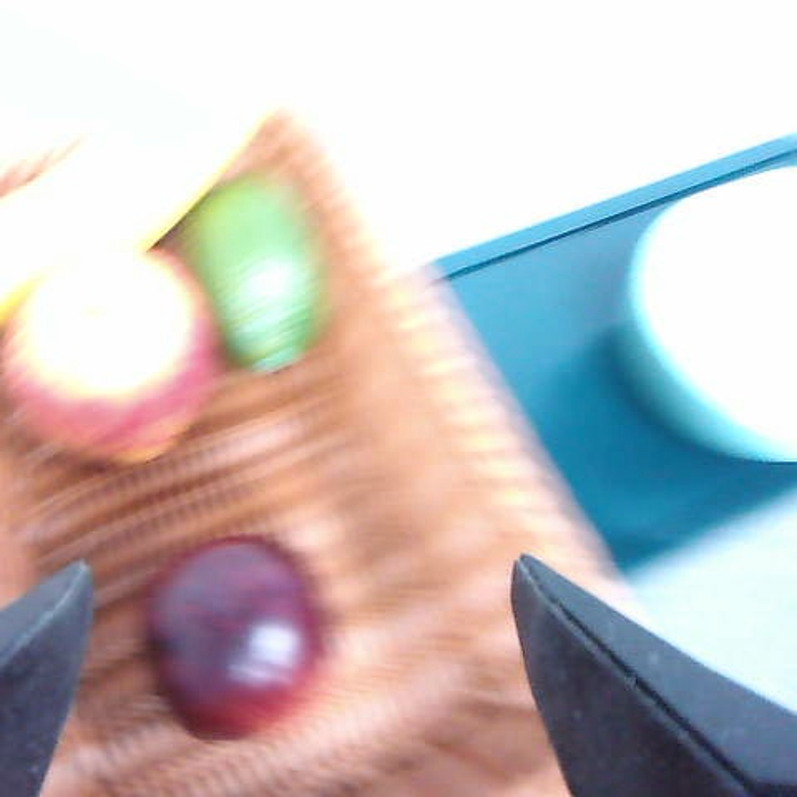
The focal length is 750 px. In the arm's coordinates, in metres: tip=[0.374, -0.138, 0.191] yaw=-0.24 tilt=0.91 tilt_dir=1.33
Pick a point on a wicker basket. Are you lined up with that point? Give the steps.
Wicker basket: pixel (386, 457)
Spot straight below the gripper: (311, 733)
Error right in the image ≈ 0.030 m
Error up in the image ≈ 0.096 m
Image right, in the arm's axes = (cos(yaw), sin(yaw)) = (cos(-0.24), sin(-0.24)) = (0.971, -0.238)
Image up, in the arm's axes = (-sin(yaw), cos(yaw)) = (0.238, 0.971)
Move = error right * image right + error up * image up = 0.030 * (0.971, -0.238) + 0.096 * (0.238, 0.971) = (0.052, 0.086) m
New position = tip + move = (0.374, -0.138) + (0.052, 0.086) = (0.426, -0.052) m
Length of the move = sqrt(0.052^2 + 0.086^2) = 0.100 m
Lined up (within 0.02 m)? 0.100 >= 0.02, so no
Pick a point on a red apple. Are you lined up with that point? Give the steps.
Red apple: pixel (113, 356)
Spot straight below the gripper: (311, 733)
Error right in the image ≈ -0.064 m
Error up in the image ≈ 0.104 m
Image right, in the arm's axes = (cos(yaw), sin(yaw)) = (cos(-0.24), sin(-0.24)) = (0.971, -0.238)
Image up, in the arm's axes = (-sin(yaw), cos(yaw)) = (0.238, 0.971)
Move = error right * image right + error up * image up = -0.064 * (0.971, -0.238) + 0.104 * (0.238, 0.971) = (-0.037, 0.116) m
New position = tip + move = (0.374, -0.138) + (-0.037, 0.116) = (0.337, -0.022) m
Length of the move = sqrt((-0.037)^2 + 0.116^2) = 0.122 m
Lined up (within 0.02 m)? 0.122 >= 0.02, so no
